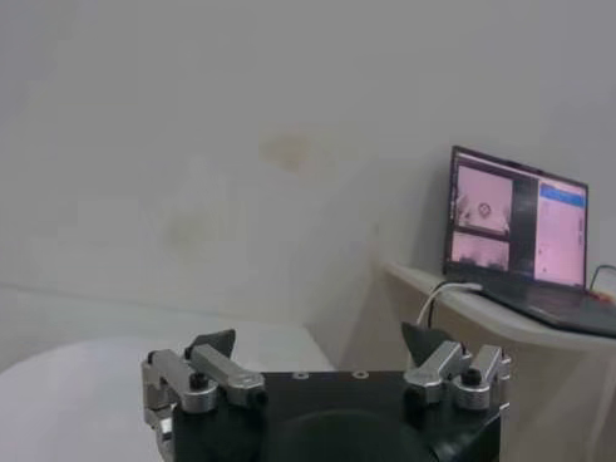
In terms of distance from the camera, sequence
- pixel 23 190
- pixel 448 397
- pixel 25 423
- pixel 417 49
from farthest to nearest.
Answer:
pixel 417 49 > pixel 23 190 > pixel 25 423 > pixel 448 397

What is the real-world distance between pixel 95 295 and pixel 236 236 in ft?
0.85

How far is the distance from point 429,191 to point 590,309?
0.34 m

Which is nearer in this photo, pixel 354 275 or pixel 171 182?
pixel 171 182

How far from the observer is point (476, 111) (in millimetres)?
840

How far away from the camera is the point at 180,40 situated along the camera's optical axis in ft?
2.23

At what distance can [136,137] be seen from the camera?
0.68 metres

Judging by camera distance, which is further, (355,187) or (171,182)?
(355,187)

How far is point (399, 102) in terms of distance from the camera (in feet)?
2.60

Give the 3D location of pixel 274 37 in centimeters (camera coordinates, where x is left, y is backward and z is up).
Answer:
(5.9, -71.8, 33.5)

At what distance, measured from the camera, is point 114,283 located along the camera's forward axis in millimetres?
700

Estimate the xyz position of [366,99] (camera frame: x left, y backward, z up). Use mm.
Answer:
(-109, -775, 244)

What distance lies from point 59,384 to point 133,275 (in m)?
0.30

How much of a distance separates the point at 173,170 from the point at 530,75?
74.0 cm

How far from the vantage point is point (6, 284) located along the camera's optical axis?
0.66 metres

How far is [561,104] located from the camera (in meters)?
0.89

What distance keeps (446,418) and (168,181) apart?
0.65 meters

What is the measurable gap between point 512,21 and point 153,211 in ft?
2.58

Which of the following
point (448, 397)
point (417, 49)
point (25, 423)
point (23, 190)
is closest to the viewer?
point (448, 397)

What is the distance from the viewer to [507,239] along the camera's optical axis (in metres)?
0.81

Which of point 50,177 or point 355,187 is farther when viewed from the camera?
point 355,187

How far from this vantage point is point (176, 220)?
0.71 m

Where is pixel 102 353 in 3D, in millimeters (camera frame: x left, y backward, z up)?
(244, -480, -145)
